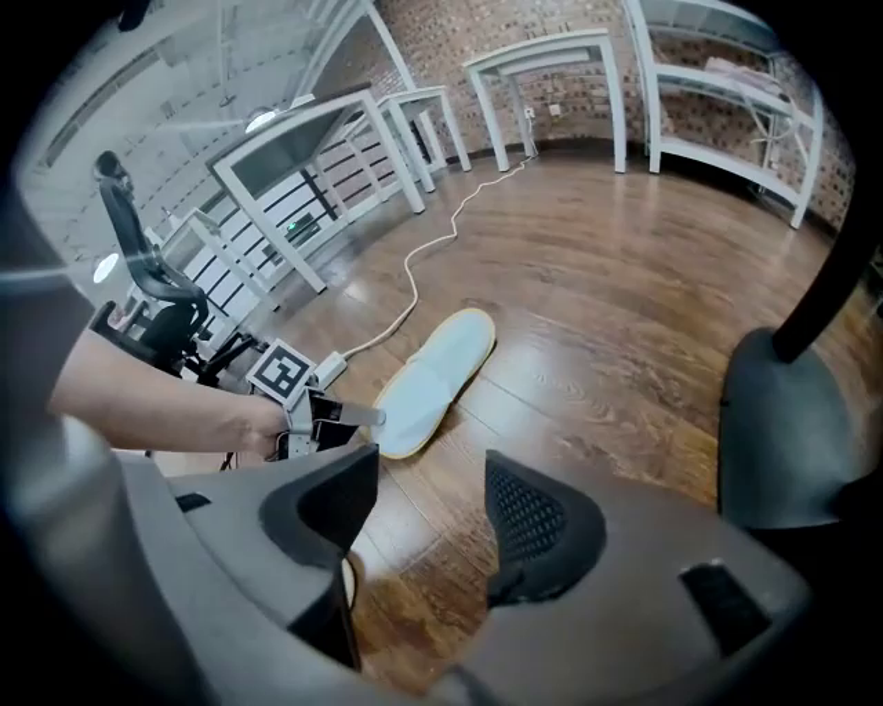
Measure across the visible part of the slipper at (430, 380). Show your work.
Actual size ≈ 10.6 cm
Edges: (406, 363), (455, 398)
Apparent size = √((455 - 406)² + (398 - 363)²) = 60 px
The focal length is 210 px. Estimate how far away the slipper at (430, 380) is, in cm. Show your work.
Distance = focal length × actual size / apparent size = 210 × 10.6 / 60 = 37.1 cm
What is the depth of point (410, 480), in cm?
30.6
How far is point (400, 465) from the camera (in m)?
0.33
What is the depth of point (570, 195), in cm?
65.9
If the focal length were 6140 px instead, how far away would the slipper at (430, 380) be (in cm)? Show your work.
Distance = focal length × actual size / apparent size = 6140 × 10.6 / 60 = 1084.7 cm
